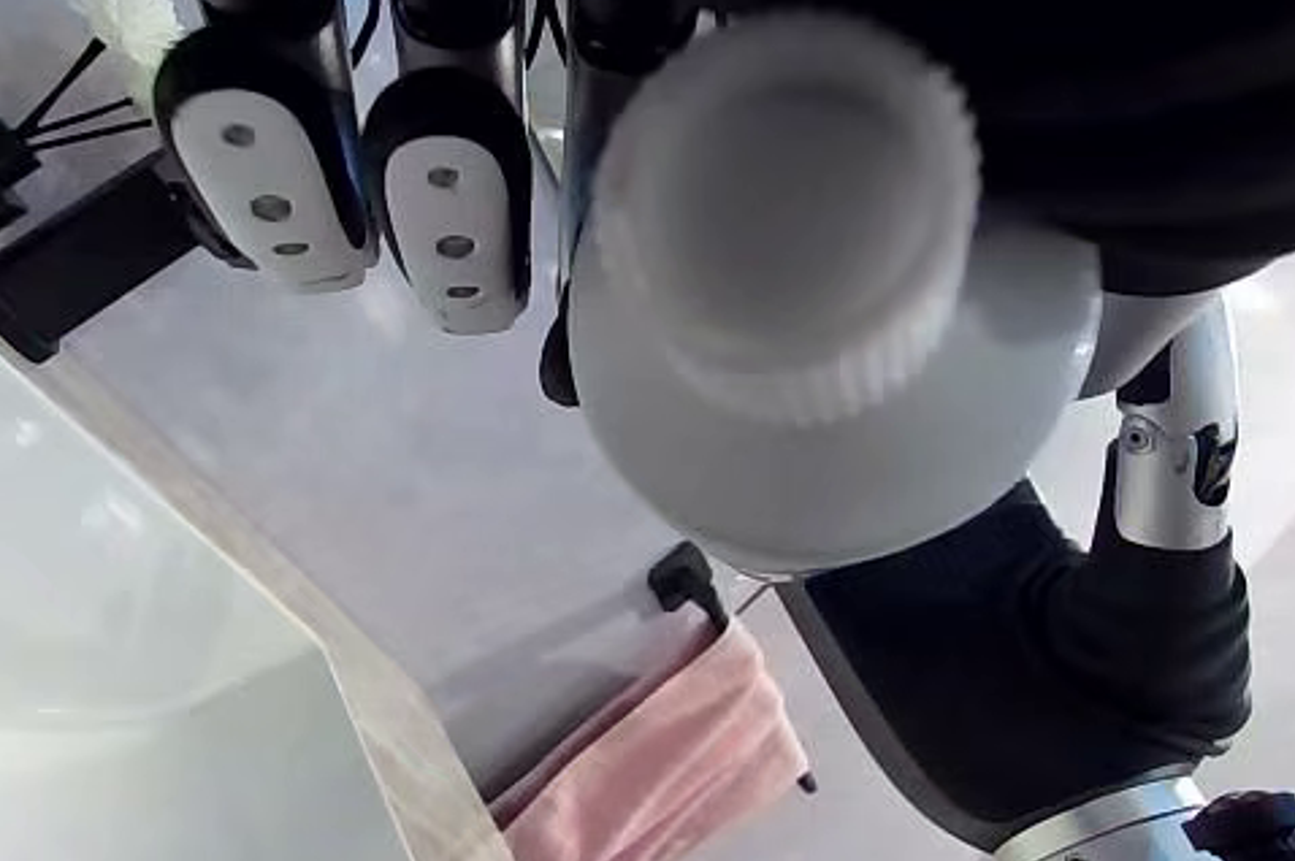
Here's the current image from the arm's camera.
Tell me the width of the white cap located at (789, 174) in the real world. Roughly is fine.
Around 3 cm across.
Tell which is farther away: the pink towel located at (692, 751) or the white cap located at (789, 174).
Looks like the pink towel.
